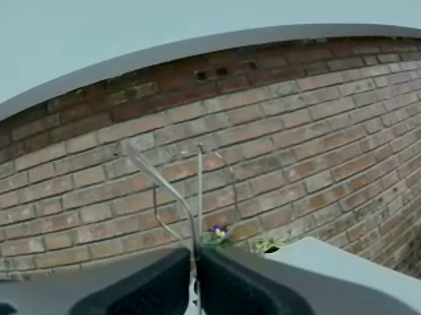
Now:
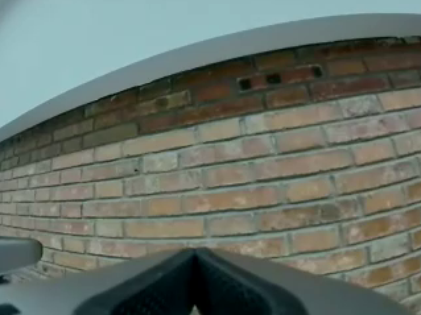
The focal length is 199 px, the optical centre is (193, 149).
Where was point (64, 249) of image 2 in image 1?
[46, 250]
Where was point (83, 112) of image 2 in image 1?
[46, 108]
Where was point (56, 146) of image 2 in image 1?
[17, 146]
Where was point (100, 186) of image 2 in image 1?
[79, 176]
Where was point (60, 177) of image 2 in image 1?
[27, 177]
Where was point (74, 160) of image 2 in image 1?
[43, 156]
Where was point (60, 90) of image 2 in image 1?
[29, 84]
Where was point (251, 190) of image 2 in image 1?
[217, 154]
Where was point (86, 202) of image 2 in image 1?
[65, 194]
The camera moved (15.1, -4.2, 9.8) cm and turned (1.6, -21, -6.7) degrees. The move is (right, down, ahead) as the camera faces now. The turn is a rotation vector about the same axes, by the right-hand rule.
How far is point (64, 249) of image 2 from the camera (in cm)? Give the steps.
In image 1: (46, 250)
Lens distortion: too large to triangulate
Depth ≈ 59.3 cm
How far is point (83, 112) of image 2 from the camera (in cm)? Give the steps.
In image 1: (46, 108)
Lens distortion: too large to triangulate
Depth ≈ 68.2 cm
